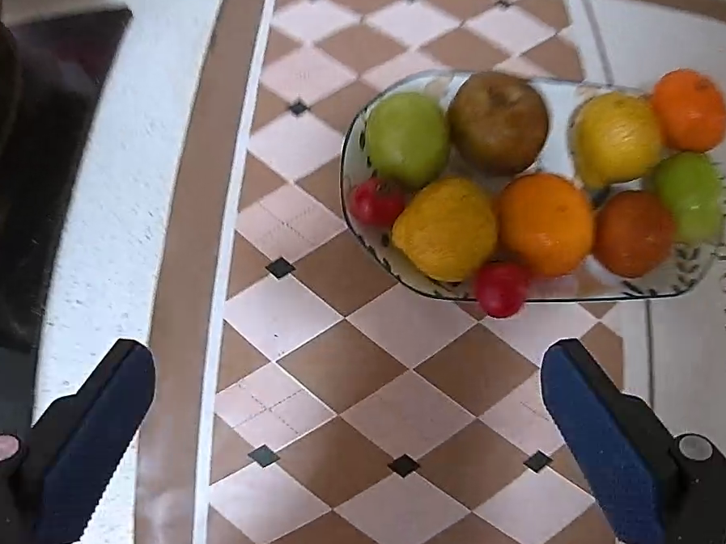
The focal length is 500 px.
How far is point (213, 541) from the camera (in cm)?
25.0
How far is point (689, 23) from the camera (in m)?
0.391
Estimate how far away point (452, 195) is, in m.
0.265
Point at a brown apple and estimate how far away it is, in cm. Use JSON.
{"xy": [498, 123], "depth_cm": 28.0}
